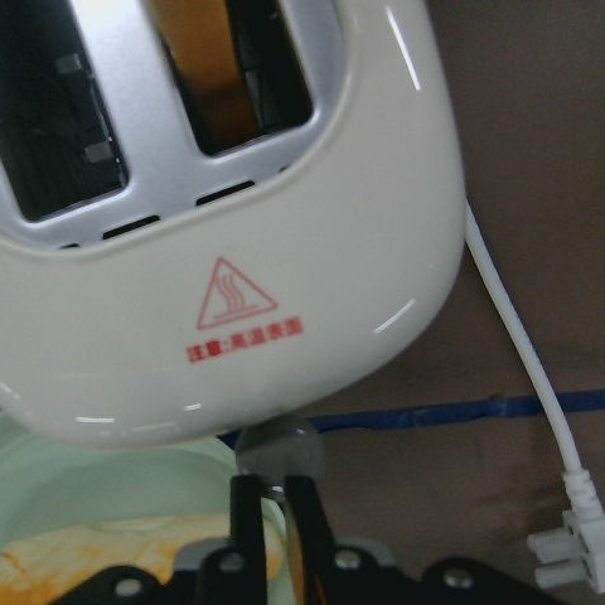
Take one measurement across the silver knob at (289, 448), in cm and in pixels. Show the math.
Actual span ≈ 2.1 cm
Edge pixels: (251, 473), (317, 432)
Apparent span = √((317 - 251)² + (473 - 432)²) = 78 px
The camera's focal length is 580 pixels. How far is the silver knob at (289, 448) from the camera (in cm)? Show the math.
Distance from the camera = focal length · actual span / apparent span = 580 · 2.1 / 78 = 15.6 cm
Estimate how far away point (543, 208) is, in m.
0.270
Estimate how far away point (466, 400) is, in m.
0.279
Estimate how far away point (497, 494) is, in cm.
28.1
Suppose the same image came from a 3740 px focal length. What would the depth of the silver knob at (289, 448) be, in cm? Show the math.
Distance from the camera = focal length · actual span / apparent span = 3740 · 2.1 / 78 = 100.7 cm
